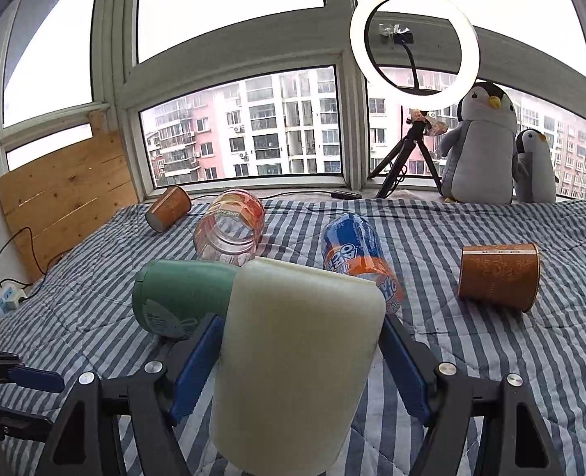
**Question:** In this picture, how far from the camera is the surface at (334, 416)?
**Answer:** The camera is 3.3 inches from the surface at (334, 416).

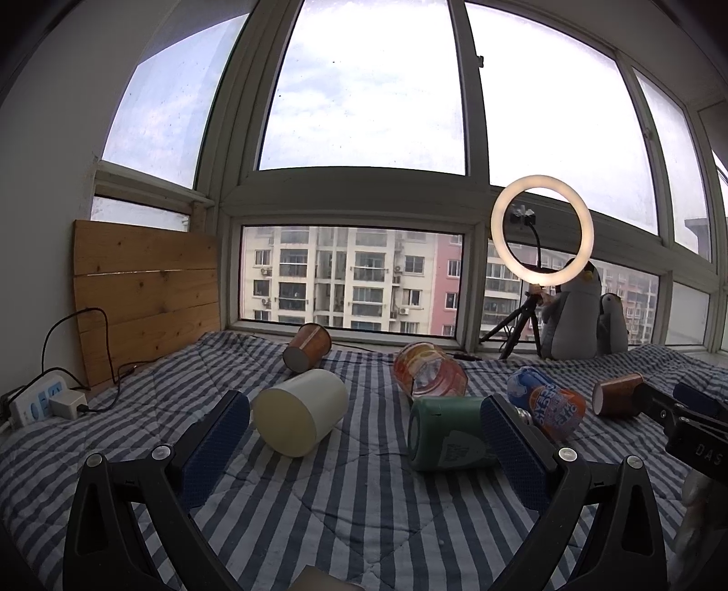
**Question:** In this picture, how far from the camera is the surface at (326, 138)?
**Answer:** The camera is 26.7 inches from the surface at (326, 138).

